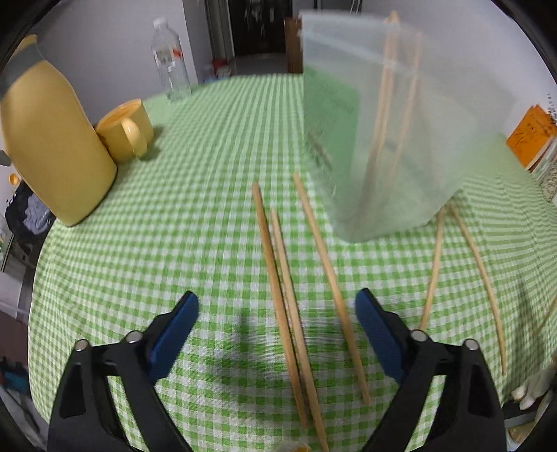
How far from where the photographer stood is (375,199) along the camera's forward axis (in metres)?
0.136

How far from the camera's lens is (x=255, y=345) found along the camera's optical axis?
0.151 m

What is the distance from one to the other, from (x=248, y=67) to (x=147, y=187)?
3.581 m

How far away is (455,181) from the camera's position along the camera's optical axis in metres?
0.135

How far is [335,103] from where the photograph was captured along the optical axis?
11.4cm

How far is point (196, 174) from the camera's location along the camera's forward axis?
0.817 feet

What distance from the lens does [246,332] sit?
156mm

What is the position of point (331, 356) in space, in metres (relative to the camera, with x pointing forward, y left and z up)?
(0.143, -0.043, -0.095)

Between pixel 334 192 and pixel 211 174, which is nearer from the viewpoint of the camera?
pixel 334 192

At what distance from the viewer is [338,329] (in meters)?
0.155

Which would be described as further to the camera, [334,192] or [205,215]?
[205,215]

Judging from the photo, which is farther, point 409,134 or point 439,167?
point 439,167

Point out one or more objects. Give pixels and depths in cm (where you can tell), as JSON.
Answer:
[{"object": "clear plastic container", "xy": [386, 132]}, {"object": "water bottle", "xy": [171, 63]}, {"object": "yellow thermos jug", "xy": [49, 139]}, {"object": "yellow mug", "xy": [125, 129], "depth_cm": 22.7}]

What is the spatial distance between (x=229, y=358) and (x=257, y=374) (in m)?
0.026

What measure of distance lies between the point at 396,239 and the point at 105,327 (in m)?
0.313

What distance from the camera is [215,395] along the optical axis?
129 mm

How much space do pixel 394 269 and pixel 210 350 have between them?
17.7 centimetres

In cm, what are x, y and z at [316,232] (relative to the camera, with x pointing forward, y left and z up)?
(19.7, -3.8, 0.3)
